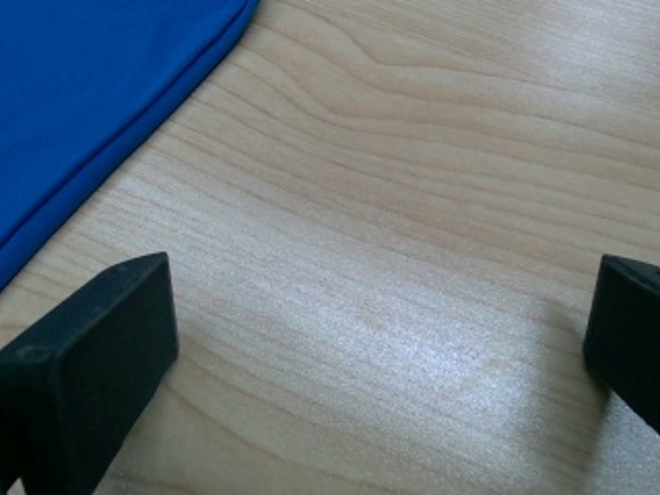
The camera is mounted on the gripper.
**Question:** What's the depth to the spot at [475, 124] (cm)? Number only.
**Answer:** 12.7

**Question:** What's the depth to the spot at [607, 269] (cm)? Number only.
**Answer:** 7.8

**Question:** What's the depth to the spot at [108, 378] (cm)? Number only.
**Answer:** 6.6

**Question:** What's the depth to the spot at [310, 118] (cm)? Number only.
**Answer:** 12.9

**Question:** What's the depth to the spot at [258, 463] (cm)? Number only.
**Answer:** 8.9

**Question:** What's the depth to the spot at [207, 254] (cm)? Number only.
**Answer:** 11.1

